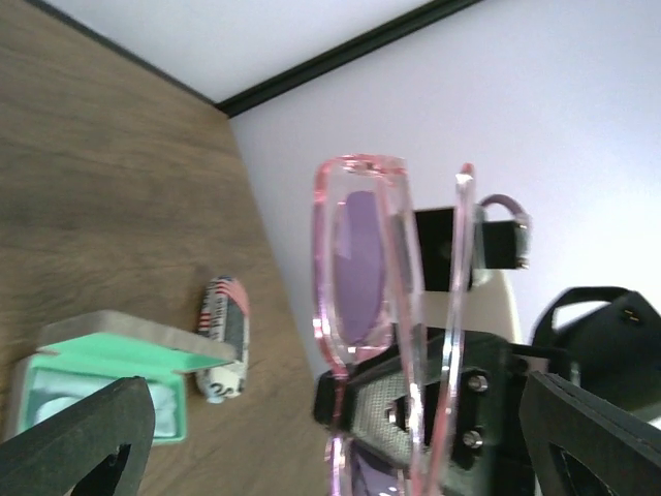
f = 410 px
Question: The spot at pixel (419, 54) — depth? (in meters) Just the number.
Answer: 0.77

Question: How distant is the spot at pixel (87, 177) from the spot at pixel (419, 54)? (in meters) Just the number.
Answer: 0.62

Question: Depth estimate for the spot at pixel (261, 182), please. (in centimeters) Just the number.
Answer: 85

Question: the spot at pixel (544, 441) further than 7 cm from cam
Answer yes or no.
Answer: Yes

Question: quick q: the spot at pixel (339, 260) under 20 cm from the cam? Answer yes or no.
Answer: Yes

